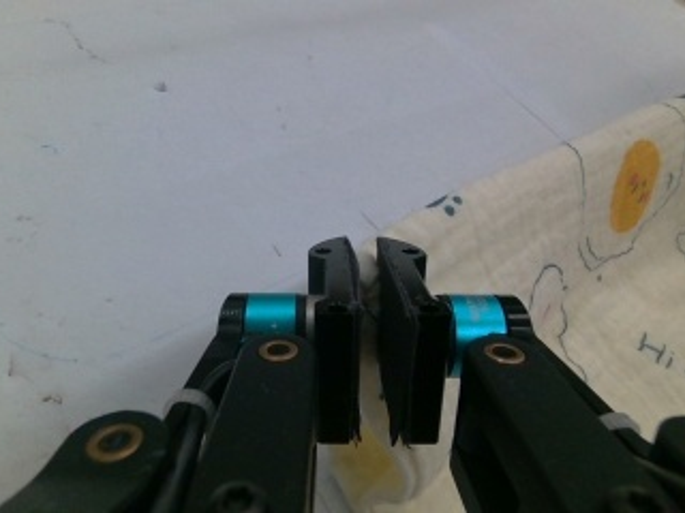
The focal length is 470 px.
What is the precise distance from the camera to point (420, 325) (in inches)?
3.01

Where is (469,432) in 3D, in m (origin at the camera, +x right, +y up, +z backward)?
(0.019, -0.027, -0.071)

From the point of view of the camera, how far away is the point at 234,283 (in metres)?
0.159

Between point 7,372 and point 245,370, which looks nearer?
point 245,370

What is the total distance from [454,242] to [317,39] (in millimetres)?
184

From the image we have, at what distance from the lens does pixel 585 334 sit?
185 mm

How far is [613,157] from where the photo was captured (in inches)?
7.30

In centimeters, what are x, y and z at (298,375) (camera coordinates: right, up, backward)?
(-0.6, -1.7, -6.5)

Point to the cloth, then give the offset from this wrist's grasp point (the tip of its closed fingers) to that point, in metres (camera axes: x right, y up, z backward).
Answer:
(636, 257), offset (0.125, 0.007, -0.095)

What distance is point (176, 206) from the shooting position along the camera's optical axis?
6.72 inches

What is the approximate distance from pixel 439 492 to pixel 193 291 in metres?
0.095

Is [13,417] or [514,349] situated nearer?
[514,349]

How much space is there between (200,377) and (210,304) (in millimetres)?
84

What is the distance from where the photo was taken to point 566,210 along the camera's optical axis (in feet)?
0.565

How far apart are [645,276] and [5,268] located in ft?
0.819

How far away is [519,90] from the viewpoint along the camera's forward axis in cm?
29.1

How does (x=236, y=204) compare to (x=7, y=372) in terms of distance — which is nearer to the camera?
(x=7, y=372)

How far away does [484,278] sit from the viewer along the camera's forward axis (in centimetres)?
15.0

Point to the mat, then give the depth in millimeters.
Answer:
(523, 216), 155 millimeters
